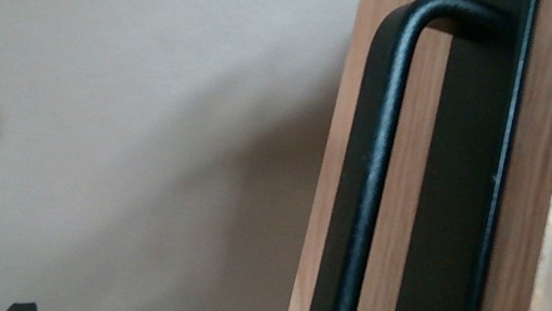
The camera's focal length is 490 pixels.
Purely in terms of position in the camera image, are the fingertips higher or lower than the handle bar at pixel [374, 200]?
lower
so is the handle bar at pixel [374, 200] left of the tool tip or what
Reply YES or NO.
NO
